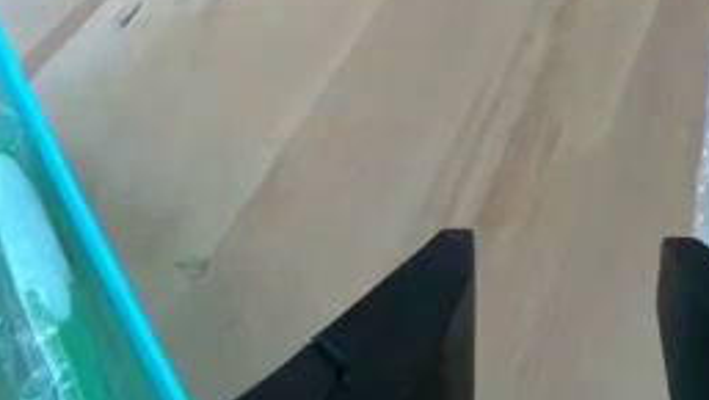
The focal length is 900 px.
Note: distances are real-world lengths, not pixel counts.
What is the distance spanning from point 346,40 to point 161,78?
62mm

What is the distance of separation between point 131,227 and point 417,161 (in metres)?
0.085

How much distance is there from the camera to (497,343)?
0.240 metres

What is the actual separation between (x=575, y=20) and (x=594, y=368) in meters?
0.131

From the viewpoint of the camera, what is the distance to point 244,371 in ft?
0.794

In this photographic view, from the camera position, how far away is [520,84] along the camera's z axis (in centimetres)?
29.1

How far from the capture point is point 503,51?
0.982 ft

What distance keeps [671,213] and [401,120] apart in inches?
3.52

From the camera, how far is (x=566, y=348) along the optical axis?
238mm

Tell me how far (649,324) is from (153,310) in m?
0.135

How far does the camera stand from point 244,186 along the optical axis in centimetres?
27.5

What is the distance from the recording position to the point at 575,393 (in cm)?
23.1

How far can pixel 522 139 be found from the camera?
0.913 feet

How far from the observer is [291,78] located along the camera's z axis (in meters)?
0.299

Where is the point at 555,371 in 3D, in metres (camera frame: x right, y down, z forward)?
(0.054, 0.045, 0.235)

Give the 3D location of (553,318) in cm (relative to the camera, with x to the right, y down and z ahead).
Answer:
(5.5, 3.2, 24.3)

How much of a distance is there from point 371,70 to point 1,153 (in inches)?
4.47

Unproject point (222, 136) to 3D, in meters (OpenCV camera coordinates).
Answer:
(-0.040, -0.020, 0.287)
